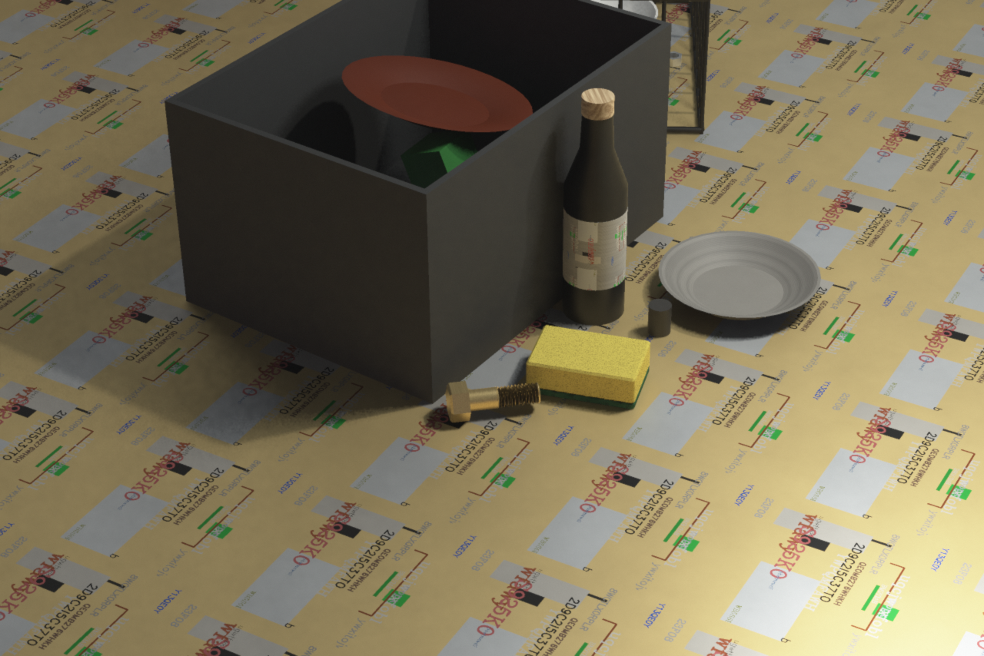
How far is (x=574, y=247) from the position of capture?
76.93 inches

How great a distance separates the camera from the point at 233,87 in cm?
197.8

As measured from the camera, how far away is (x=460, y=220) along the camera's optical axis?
1827mm

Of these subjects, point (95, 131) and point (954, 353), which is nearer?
point (954, 353)

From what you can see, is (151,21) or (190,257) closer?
(190,257)

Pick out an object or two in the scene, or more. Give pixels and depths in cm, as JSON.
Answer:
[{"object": "plate", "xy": [739, 274], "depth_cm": 205.9}]

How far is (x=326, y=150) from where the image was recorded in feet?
7.011

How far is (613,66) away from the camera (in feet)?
6.458

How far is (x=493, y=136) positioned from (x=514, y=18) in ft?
0.492

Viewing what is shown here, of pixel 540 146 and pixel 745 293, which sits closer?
pixel 540 146

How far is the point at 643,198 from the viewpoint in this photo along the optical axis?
2.110 metres

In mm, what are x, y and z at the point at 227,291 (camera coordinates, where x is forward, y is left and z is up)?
(1990, 252, 35)

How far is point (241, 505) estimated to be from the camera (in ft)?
5.817

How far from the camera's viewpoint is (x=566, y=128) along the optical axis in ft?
6.340

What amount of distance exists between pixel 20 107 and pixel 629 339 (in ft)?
2.777

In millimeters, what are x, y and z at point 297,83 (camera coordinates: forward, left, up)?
(2059, 192, 242)

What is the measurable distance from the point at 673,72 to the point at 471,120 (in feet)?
1.548

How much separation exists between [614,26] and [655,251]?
22.9 cm
